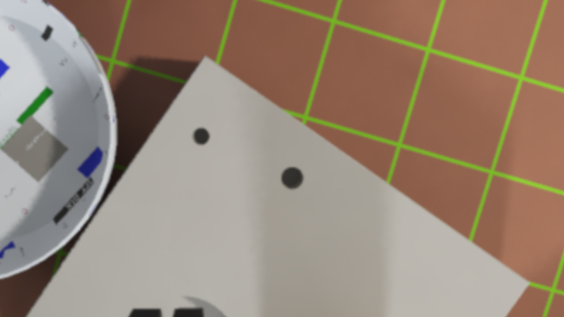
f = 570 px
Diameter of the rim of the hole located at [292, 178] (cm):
0.8 cm
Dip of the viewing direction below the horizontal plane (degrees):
85°
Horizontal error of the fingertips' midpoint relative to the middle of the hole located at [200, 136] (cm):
4.2 cm
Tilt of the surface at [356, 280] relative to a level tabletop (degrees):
0°
